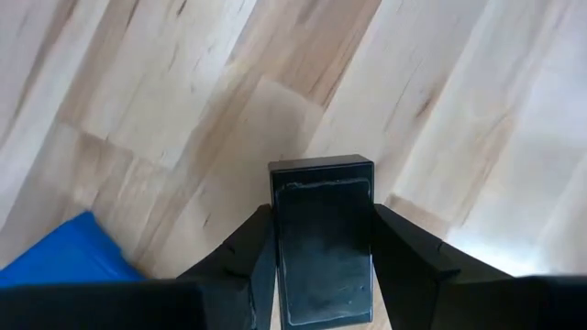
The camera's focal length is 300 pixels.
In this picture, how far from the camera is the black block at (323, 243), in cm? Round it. 10cm
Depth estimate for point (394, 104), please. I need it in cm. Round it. 13cm
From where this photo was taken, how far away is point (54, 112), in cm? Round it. 10cm
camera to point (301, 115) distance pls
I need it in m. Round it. 0.12m
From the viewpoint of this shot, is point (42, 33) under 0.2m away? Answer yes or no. Yes
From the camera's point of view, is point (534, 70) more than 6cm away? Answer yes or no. Yes
